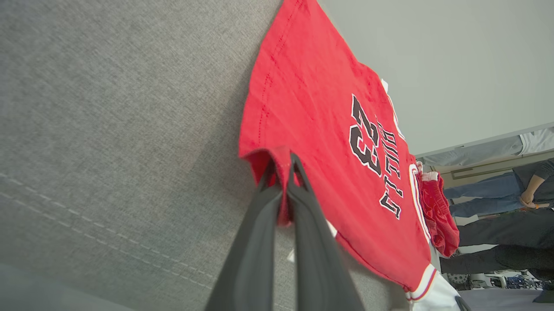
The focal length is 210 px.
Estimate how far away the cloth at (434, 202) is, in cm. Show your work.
Actual span ≈ 18.3 cm
Opposite edges: (425, 172), (450, 255)
Span in pixels = √((450 - 425)² + (255 - 172)²) = 87 px
Depth = focal length × actual span / span in pixels = 210 × 18.3 / 87 = 44.2 cm
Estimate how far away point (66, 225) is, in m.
0.093
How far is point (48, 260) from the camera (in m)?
0.090
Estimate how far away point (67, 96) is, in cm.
9.1
